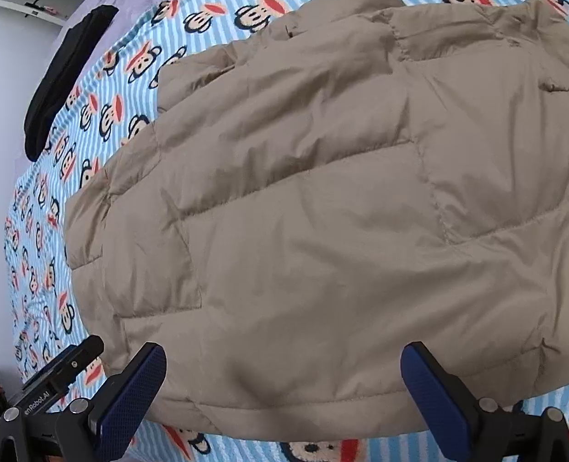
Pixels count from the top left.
Measured from the camera, pixel (142,332) is 0.19 meters away.
The camera sees pixel (294,346) at a depth of 0.13 meters.
Pixel (142,332) and pixel (453,228) are 0.22 meters apart.
Pixel (168,382) appears at a camera distance of 0.17 meters.
